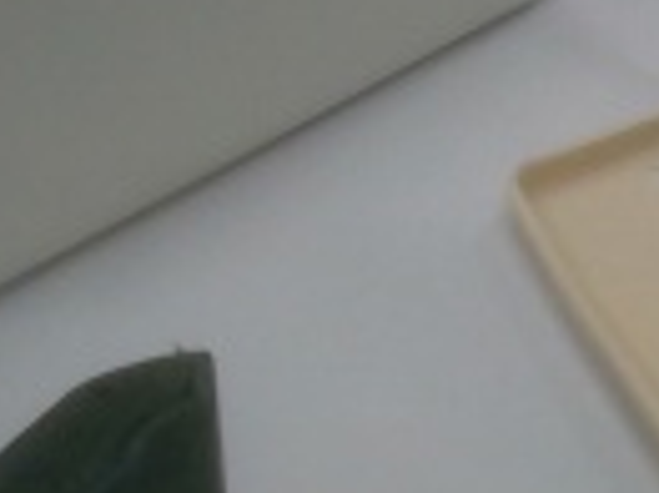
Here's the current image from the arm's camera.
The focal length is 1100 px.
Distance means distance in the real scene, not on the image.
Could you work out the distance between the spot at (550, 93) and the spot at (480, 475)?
~0.162 metres.
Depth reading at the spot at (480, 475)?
~0.254 metres.
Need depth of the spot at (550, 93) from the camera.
~0.370 metres.
